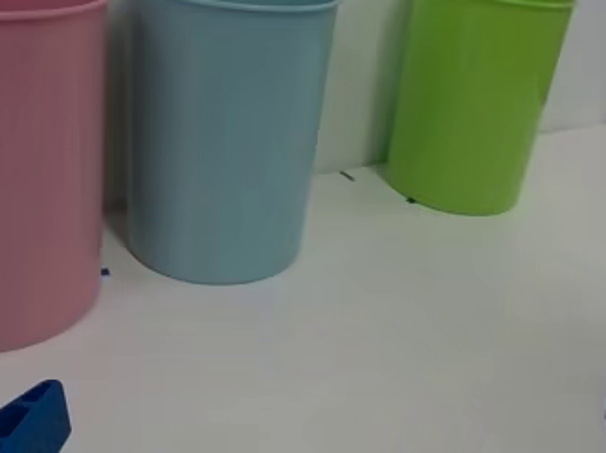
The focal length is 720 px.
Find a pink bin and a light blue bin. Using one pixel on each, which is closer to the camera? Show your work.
Pink bin: pixel (2, 88), depth ~ 39.2 cm
Light blue bin: pixel (226, 92), depth ~ 50.0 cm
Depths: 39.2 < 50.0
Closer: pink bin
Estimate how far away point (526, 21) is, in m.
0.659
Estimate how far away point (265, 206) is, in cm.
55.7
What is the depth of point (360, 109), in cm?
78.6
